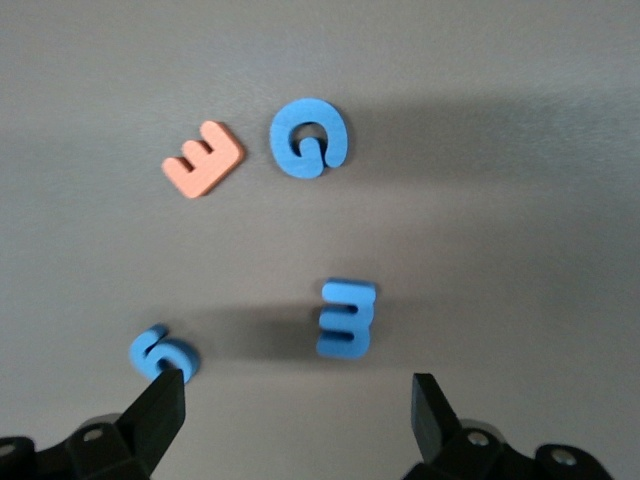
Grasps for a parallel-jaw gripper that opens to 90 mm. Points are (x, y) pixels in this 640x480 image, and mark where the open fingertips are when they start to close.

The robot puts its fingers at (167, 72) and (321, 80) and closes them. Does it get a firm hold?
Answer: No

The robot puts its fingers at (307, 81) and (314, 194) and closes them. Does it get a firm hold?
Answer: Yes

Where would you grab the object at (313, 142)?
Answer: [[254, 133], [367, 138]]

